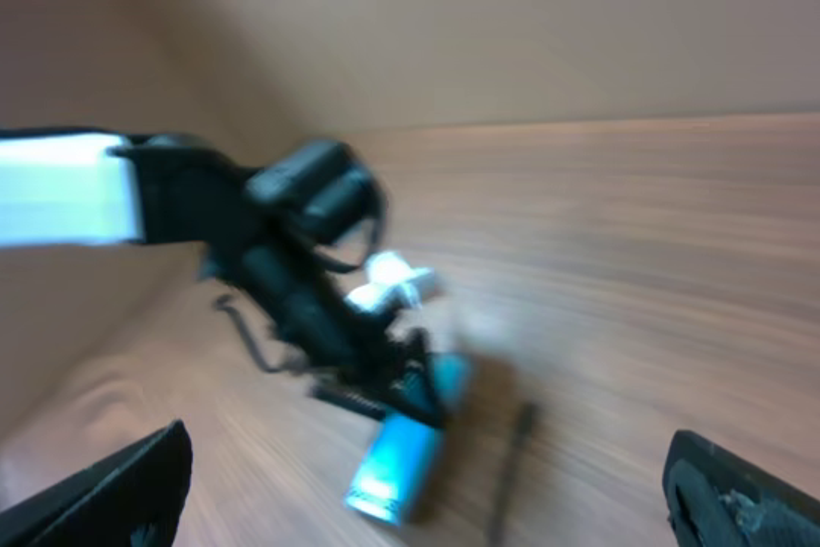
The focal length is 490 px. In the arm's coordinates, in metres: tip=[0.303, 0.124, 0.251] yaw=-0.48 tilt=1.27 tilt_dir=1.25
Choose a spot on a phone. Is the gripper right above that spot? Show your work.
Phone: pixel (403, 465)
Spot straight below the gripper: below the image
Offset right in the image ≈ -0.136 m
Offset up in the image ≈ 0.118 m
Image right, in the arm's axes = (cos(yaw), sin(yaw)) = (cos(-0.48), sin(-0.48)) = (0.887, -0.462)
Image up, in the arm's axes = (-sin(yaw), cos(yaw)) = (0.462, 0.887)
Move = offset right × image right + offset up × image up = -0.136 × (0.887, -0.462) + 0.118 × (0.462, 0.887) = (-0.066, 0.167) m
Goal = tip + move = (0.303, 0.124) + (-0.066, 0.167) = (0.237, 0.291) m
Length of the move = √((-0.066)² + 0.167²) = 0.180 m
Lined up (within 0.02 m)? 0.180 ≥ 0.02, so no
